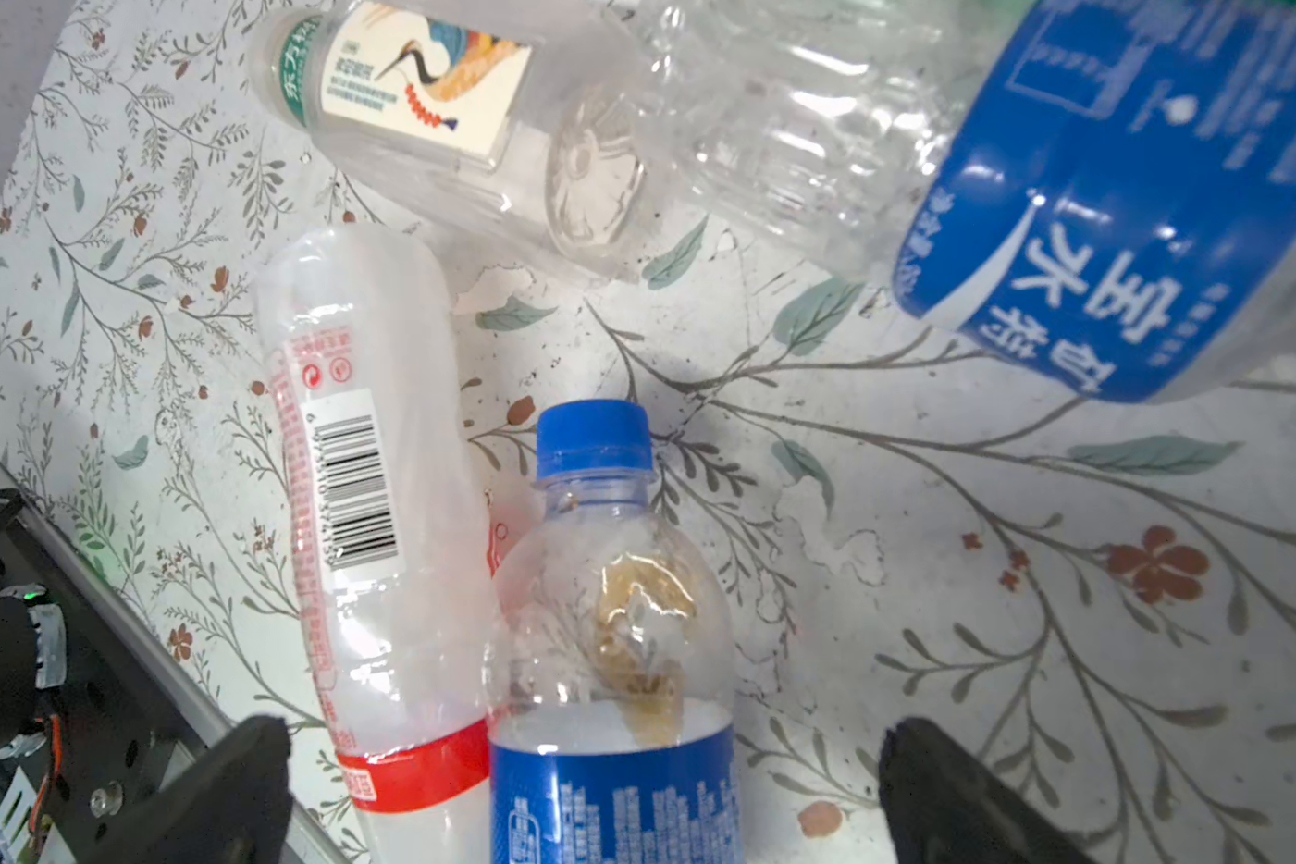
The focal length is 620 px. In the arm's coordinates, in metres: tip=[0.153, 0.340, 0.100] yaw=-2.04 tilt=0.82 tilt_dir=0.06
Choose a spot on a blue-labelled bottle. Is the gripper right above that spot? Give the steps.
Blue-labelled bottle: at (618, 841)
Going straight down, the gripper lands at: (672, 701)
Error right in the image ≈ -0.008 m
Error up in the image ≈ -0.021 m
Image right, in the arm's axes = (cos(yaw), sin(yaw)) = (cos(-2.04), sin(-2.04)) = (-0.452, -0.892)
Image up, in the arm's axes = (-sin(yaw), cos(yaw)) = (0.892, -0.452)
Move = error right × image right + error up × image up = -0.008 × (-0.452, -0.892) + (-0.021) × (0.892, -0.452) = (-0.015, 0.017) m
Target = tip + move = (0.153, 0.340) + (-0.015, 0.017) = (0.138, 0.357) m
Length of the move = √((-0.015)² + 0.017²) = 0.023 m
Lined up (within 0.02 m)? 0.023 ≥ 0.02, so no
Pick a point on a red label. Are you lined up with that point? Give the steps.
Red label: at (426, 775)
Going straight down, the gripper lands at: (672, 701)
Error right in the image ≈ -0.066 m
Error up in the image ≈ -0.022 m
Image right, in the arm's axes = (cos(yaw), sin(yaw)) = (cos(-2.04), sin(-2.04)) = (-0.452, -0.892)
Image up, in the arm's axes = (-sin(yaw), cos(yaw)) = (0.892, -0.452)
Move = error right × image right + error up × image up = -0.066 × (-0.452, -0.892) + (-0.022) × (0.892, -0.452) = (0.010, 0.069) m
Target = tip + move = (0.153, 0.340) + (0.010, 0.069) = (0.163, 0.409) m
Length of the move = √(0.010² + 0.069²) = 0.070 m
Lined up (within 0.02 m)? 0.070 ≥ 0.02, so no
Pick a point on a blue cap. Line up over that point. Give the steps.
Blue cap: at (587, 432)
Going straight down, the gripper lands at: (672, 701)
Error right in the image ≈ -0.022 m
Error up in the image ≈ 0.055 m
Image right, in the arm's axes = (cos(yaw), sin(yaw)) = (cos(-2.04), sin(-2.04)) = (-0.452, -0.892)
Image up, in the arm's axes = (-sin(yaw), cos(yaw)) = (0.892, -0.452)
Move = error right × image right + error up × image up = -0.022 × (-0.452, -0.892) + 0.055 × (0.892, -0.452) = (0.059, -0.005) m
Target = tip + move = (0.153, 0.340) + (0.059, -0.005) = (0.212, 0.335) m
Length of the move = √(0.059² + (-0.005)²) = 0.059 m
Lined up before the move (within 0.02 m)? 0.059 ≥ 0.02, so no
